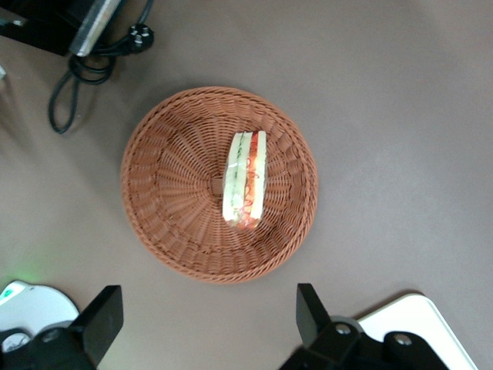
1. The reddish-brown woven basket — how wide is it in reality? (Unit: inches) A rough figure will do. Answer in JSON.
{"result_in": 11}
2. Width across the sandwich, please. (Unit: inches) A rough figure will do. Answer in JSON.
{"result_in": 2}
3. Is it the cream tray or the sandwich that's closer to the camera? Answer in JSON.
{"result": "sandwich"}
